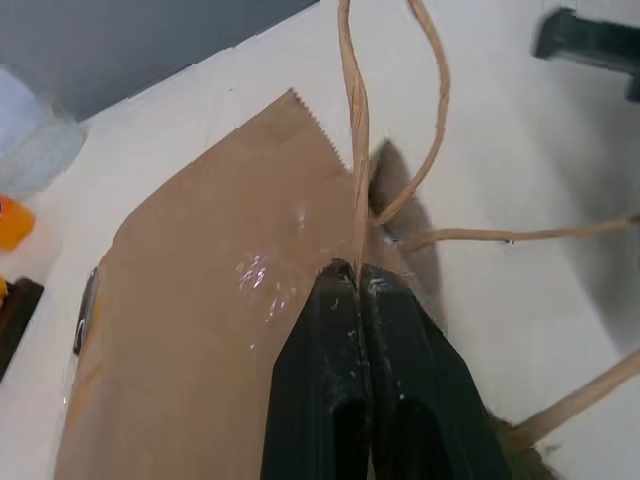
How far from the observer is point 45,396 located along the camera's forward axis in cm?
28.0

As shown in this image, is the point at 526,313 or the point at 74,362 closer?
the point at 526,313

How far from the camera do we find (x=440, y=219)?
8.40 inches

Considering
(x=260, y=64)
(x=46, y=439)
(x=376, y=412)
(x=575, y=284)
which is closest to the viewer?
(x=376, y=412)

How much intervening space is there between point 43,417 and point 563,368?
0.314 m

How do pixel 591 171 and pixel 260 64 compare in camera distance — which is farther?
pixel 260 64

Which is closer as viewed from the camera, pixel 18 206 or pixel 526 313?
pixel 526 313

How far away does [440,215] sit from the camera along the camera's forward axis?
0.706 feet

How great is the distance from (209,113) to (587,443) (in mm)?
419

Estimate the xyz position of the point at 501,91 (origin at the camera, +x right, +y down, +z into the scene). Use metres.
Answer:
(0.116, -0.097, 0.250)

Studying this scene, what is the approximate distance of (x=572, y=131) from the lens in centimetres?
21.1

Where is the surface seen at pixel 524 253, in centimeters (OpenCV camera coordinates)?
(9.6, 0.5, 18.4)

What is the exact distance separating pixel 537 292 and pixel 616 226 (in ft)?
0.152

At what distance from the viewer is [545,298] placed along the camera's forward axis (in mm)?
169

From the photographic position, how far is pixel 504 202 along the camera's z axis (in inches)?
8.04

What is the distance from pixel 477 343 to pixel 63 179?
53.9cm

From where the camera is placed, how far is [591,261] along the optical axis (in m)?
0.169

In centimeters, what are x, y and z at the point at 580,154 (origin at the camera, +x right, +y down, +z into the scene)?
(13.4, -4.6, 20.1)

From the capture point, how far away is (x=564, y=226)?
0.600 ft

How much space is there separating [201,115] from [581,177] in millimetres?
371

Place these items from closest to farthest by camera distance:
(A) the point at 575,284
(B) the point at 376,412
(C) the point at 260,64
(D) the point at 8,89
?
1. (B) the point at 376,412
2. (A) the point at 575,284
3. (C) the point at 260,64
4. (D) the point at 8,89

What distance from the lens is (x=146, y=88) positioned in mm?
620

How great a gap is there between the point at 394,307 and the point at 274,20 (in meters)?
0.557
